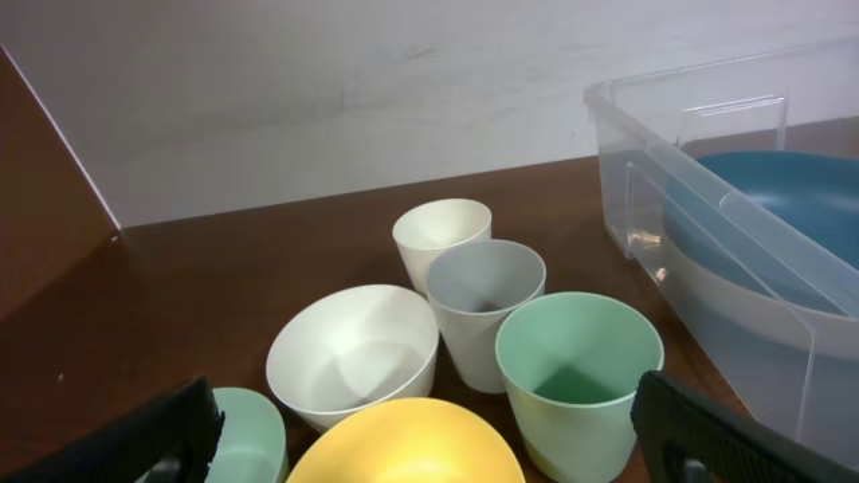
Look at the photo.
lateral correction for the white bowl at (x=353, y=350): left
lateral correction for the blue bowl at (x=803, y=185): right
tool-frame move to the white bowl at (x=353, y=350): left: 0.063 meters / down: 0.163 meters / forward: 0.208 meters
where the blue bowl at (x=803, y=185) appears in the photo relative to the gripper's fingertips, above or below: above
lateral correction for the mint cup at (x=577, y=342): right
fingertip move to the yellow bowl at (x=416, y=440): left: 0.008 meters / down: 0.136 meters / forward: 0.100 meters
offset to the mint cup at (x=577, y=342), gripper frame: right: 0.086 meters / down: 0.092 meters / forward: 0.132 meters
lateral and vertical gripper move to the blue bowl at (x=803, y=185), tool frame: right: 0.305 meters / down: 0.042 meters
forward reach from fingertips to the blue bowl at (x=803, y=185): 0.268 meters
